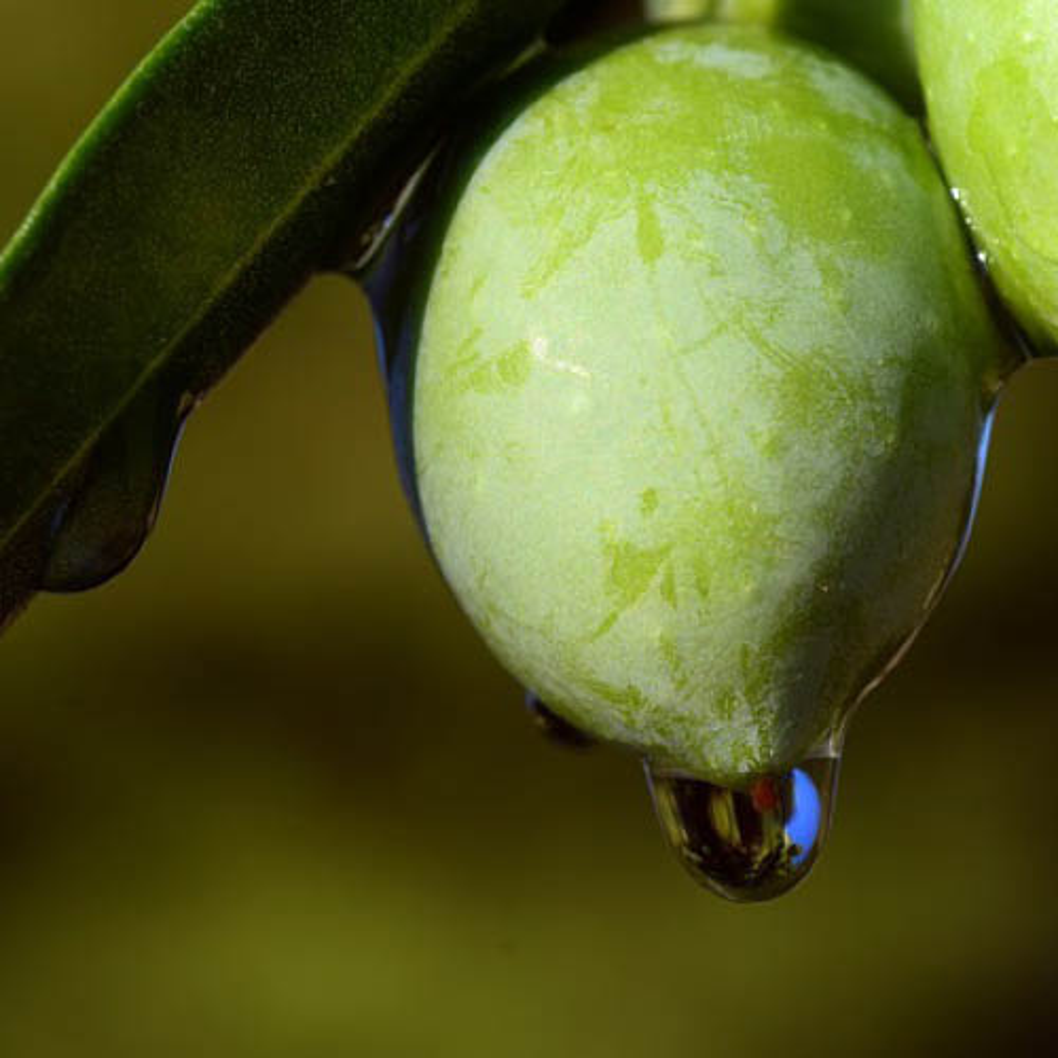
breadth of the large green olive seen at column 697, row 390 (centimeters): 1.5
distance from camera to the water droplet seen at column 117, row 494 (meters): 0.075
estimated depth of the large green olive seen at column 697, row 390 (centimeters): 7.1
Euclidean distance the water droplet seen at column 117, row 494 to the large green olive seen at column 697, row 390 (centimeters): 1.6
